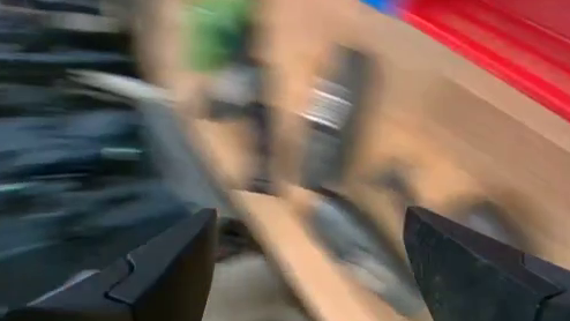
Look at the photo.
Q: How much distance separates the camera from the point at [441, 162]? Round it. Answer in a sentence.
A: Its depth is about 25 cm.
Q: From where this photo was taken, how far away is the point at [219, 131]? Round it. Tell me briefly.
A: Roughly 49 cm from the viewpoint.
Q: Please tell me the depth of the point at [313, 76] as seen from the camera. Round it. Tell me briefly.
A: Close to 33 cm.
Q: Check whether the distance from the camera to the point at [315, 244] is below 20 cm.
A: nope
Q: Camera-to-point at [137, 270] range? Round it. Tell me briefly.
A: 7 cm from the camera.
